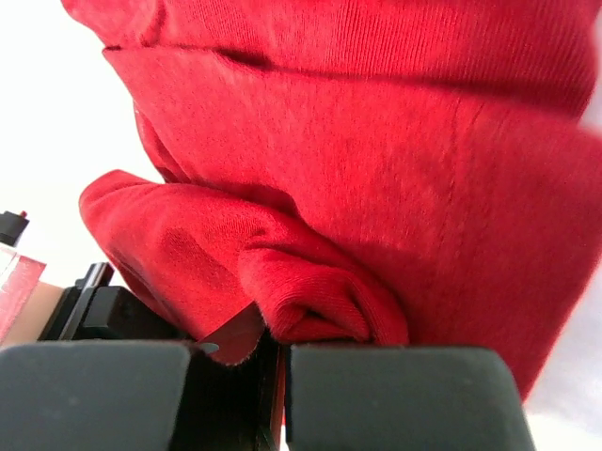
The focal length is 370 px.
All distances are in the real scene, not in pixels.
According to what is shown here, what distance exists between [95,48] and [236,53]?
17.6 cm

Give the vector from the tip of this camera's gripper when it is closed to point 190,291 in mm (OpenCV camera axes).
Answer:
(-43, 8, 11)

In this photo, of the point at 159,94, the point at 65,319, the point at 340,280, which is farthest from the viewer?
the point at 65,319

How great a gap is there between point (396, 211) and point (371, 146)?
0.053 ft

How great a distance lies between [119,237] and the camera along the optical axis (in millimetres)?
175

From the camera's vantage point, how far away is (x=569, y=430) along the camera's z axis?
0.319 feet

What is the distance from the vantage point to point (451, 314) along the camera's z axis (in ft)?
0.29

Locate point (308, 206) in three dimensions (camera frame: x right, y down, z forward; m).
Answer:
(0.002, -0.006, 0.104)

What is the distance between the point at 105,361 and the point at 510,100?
0.07 metres

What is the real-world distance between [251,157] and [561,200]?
8.7cm

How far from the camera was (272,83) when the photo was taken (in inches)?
3.65

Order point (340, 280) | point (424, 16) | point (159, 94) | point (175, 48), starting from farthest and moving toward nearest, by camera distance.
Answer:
point (159, 94) → point (175, 48) → point (340, 280) → point (424, 16)

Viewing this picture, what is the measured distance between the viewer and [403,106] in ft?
0.24

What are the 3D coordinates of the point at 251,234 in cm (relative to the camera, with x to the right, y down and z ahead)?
(-1.6, 0.2, 11.7)

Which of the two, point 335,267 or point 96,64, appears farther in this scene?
point 96,64

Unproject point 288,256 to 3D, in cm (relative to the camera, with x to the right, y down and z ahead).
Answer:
(-0.4, 0.8, 10.2)

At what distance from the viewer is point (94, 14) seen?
149mm

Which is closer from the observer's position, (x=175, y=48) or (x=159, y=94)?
(x=175, y=48)

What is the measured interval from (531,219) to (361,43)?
1.83 inches

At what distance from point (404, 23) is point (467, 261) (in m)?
0.05

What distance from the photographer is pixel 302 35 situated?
0.265ft

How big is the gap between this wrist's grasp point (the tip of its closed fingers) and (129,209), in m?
0.08

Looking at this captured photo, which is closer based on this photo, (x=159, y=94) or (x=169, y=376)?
(x=169, y=376)

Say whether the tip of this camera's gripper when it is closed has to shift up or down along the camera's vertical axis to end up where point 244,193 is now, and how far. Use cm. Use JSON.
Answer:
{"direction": "up", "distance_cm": 3.2}

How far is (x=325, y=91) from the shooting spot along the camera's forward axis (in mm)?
83

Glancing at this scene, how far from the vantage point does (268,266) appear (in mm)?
98

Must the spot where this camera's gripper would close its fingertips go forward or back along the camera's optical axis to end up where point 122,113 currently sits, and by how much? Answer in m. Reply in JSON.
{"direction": "forward", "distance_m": 0.096}
